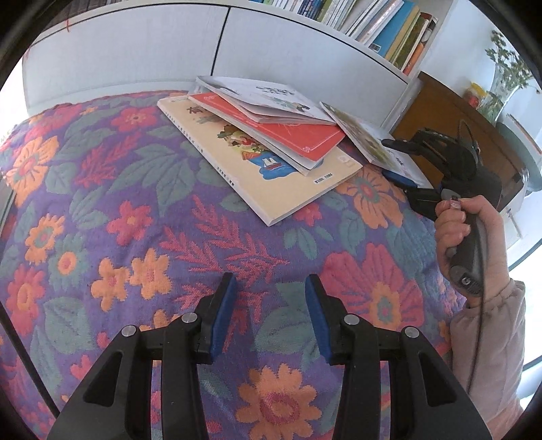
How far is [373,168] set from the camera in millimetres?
264

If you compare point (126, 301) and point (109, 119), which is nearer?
point (126, 301)

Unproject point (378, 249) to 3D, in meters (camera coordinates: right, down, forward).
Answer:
(0.102, 0.022, 0.174)

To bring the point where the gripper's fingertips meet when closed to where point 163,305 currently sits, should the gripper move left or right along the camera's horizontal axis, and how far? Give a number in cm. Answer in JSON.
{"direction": "left", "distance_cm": 5.8}

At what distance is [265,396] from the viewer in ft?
0.282

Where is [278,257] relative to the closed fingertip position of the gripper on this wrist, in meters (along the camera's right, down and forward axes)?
(0.006, -0.014, 0.010)

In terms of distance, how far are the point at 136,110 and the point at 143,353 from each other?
0.263 m

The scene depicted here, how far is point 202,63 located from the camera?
288mm

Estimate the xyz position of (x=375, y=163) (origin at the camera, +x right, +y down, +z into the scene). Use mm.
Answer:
(152, -90, 260)

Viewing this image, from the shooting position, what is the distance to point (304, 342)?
0.111 metres

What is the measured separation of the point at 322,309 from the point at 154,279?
0.305 feet

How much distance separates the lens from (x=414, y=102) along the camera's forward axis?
16.10 inches

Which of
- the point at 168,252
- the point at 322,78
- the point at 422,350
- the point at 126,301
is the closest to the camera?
the point at 422,350

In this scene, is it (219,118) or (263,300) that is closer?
(263,300)

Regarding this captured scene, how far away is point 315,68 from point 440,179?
39.4cm

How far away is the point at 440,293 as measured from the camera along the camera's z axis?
0.559 ft

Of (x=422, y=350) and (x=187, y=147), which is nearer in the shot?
(x=422, y=350)

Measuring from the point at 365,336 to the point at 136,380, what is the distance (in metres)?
0.084

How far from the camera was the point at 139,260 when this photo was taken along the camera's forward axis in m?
0.108

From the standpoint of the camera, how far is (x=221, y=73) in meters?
0.317

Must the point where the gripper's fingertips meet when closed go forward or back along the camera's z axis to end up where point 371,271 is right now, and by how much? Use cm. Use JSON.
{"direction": "forward", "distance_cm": 2.7}

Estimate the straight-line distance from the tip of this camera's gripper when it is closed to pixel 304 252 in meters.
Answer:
0.035

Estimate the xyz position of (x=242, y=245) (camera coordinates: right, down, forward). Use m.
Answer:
(-0.018, 0.012, 0.137)

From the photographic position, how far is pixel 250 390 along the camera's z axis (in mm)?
86

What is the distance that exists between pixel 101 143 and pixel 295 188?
20.0cm

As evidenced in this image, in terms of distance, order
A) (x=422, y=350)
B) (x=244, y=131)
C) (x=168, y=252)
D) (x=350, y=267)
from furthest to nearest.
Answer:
(x=244, y=131), (x=350, y=267), (x=168, y=252), (x=422, y=350)

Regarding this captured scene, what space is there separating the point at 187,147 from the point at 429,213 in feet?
1.001
